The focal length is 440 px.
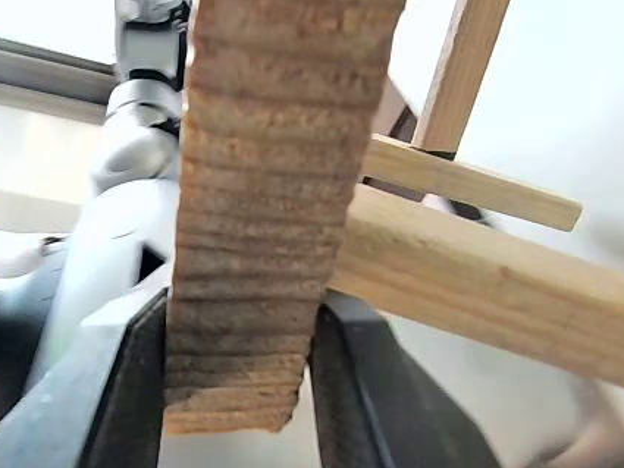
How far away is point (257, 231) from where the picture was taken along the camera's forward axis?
78 millimetres

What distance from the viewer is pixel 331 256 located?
8.3 cm

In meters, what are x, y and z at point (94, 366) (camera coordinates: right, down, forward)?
(-0.033, 0.020, 0.063)

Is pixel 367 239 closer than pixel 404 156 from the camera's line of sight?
Yes

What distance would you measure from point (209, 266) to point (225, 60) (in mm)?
34

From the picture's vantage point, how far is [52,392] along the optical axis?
2.27 inches

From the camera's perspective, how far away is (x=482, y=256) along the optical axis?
0.358ft

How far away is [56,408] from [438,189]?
216 mm

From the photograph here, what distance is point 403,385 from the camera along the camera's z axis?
67mm

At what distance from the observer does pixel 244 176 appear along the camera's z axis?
0.076 metres

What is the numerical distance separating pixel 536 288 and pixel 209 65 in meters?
0.087

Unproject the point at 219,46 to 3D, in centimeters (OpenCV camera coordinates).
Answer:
(-1.4, -2.8, 6.9)

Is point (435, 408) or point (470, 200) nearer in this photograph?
point (435, 408)

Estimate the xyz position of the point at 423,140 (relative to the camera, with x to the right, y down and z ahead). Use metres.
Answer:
(0.055, -0.047, 0.240)

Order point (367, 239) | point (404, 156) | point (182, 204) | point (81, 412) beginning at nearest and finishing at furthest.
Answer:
point (81, 412) → point (182, 204) → point (367, 239) → point (404, 156)

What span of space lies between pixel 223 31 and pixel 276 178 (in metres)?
0.023

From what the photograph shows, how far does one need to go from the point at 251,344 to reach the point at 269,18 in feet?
0.185

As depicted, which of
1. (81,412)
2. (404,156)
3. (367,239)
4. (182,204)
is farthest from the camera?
(404,156)

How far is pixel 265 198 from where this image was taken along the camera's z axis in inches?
3.03

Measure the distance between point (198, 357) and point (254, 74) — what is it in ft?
0.174

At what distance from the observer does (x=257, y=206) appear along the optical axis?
7.7cm

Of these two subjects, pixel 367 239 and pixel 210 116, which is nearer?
pixel 210 116

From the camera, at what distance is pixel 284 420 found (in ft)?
0.320
